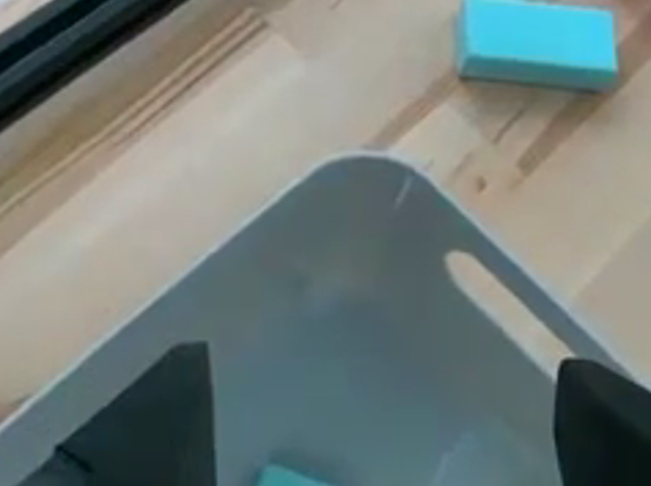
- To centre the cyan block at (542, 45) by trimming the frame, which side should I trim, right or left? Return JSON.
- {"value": "left"}
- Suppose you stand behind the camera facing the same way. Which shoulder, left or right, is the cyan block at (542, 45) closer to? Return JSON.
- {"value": "right"}
